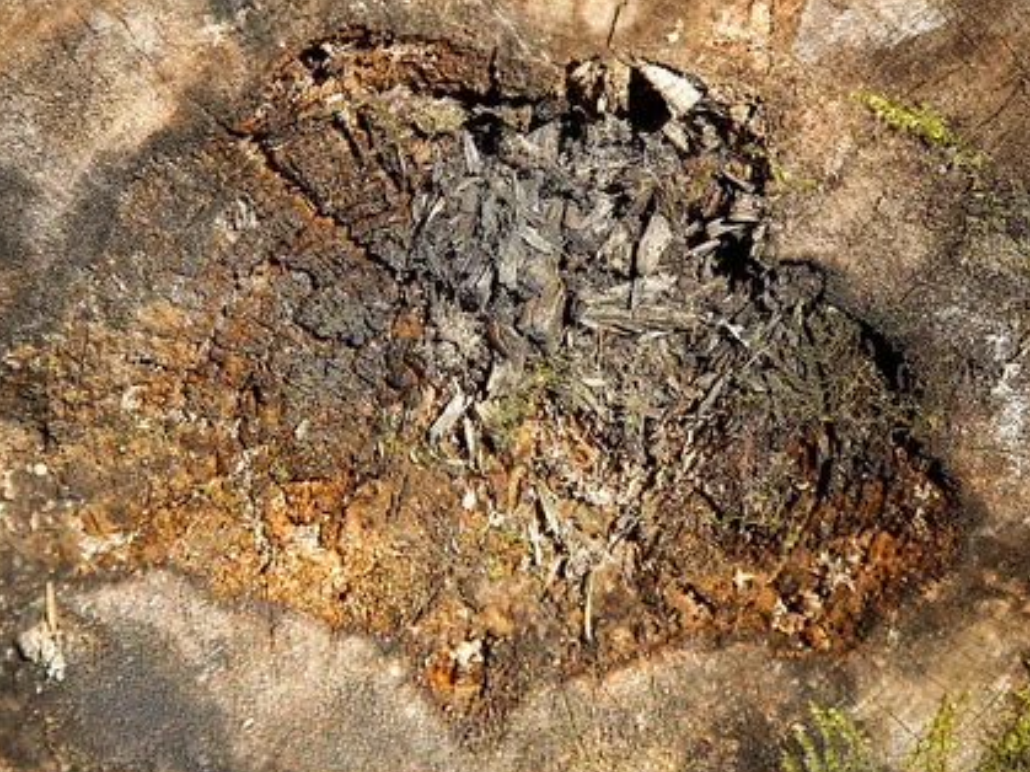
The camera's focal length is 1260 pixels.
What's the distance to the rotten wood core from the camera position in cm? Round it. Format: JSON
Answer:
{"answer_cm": 32}
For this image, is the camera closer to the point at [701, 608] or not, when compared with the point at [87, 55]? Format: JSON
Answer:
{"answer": false}
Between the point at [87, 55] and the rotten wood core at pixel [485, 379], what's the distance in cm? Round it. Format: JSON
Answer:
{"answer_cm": 12}
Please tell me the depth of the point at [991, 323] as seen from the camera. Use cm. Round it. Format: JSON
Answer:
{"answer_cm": 28}
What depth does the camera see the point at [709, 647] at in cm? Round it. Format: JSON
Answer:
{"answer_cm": 30}
